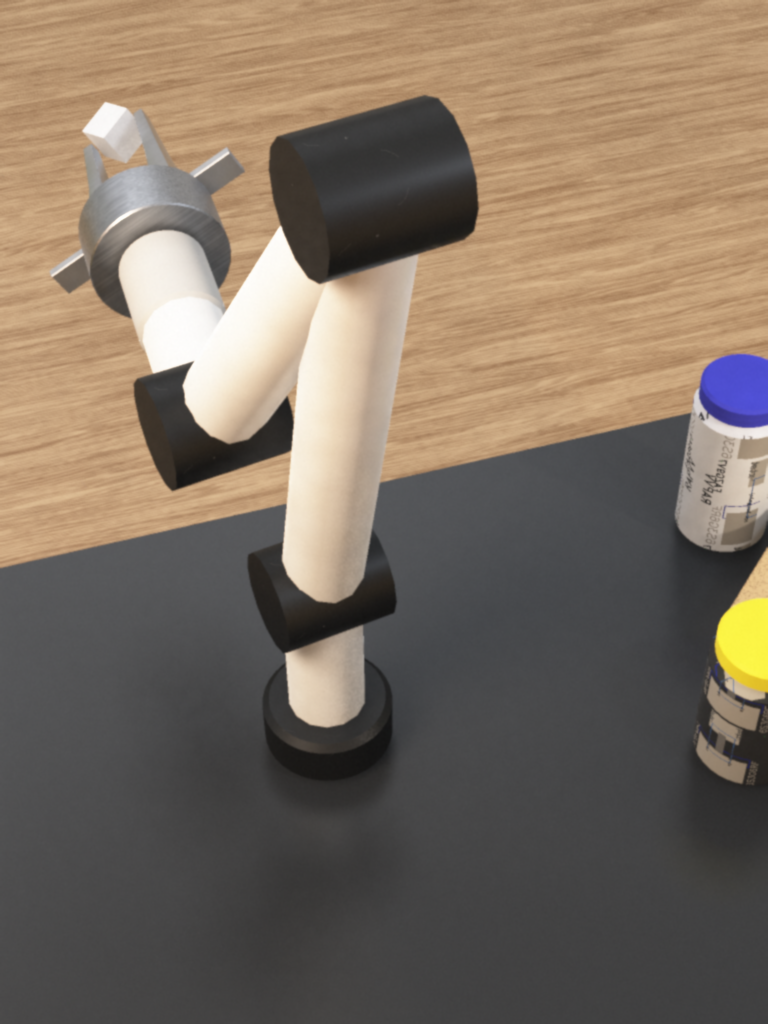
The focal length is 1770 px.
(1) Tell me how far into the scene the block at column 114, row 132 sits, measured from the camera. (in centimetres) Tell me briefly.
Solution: Around 105.8 cm.
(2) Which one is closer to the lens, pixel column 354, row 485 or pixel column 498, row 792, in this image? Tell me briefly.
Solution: Pixel column 354, row 485 is in front.
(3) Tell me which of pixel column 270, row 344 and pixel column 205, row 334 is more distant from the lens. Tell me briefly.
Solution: Pixel column 205, row 334, it's more distant.
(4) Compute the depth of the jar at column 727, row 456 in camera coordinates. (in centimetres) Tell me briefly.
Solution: About 109.7 cm.
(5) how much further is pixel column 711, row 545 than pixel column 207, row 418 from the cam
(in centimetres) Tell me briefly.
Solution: My estimate is 30.9 cm.
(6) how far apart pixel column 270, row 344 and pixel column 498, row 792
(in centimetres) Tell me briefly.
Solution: 37.5 cm
